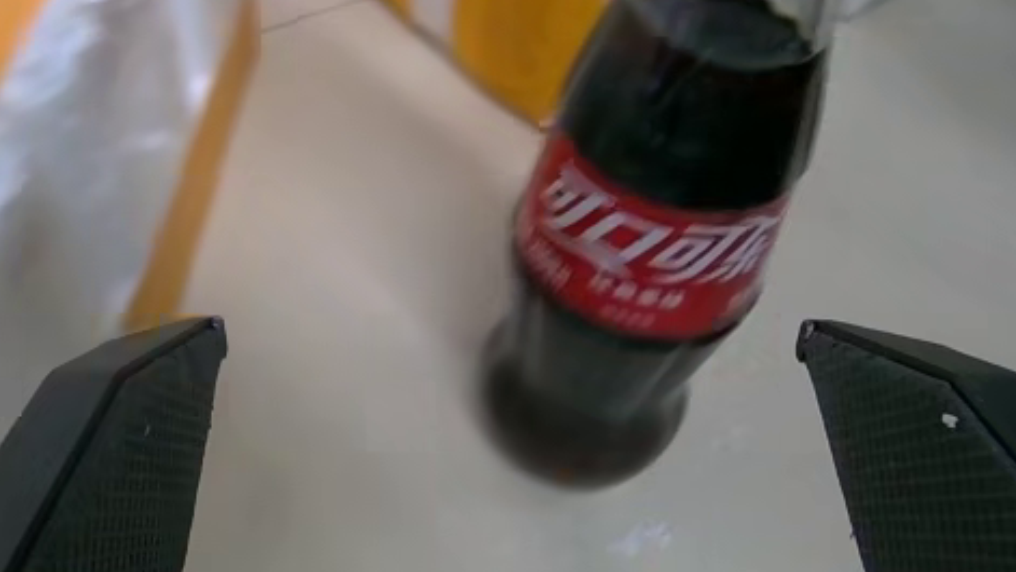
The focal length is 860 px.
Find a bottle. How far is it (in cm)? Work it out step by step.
Pixel: (667, 169)
Endpoints: (578, 61), (809, 147)
Span in the image = sqrt((809 - 578)^2 + (147 - 61)^2) = 246 px
Real span ≈ 4.6 cm
Depth = focal length * real span / span in the image = 860 * 4.6 / 246 = 16.1 cm
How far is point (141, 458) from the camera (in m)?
0.078
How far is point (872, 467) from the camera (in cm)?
8.8
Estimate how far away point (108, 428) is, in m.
0.072
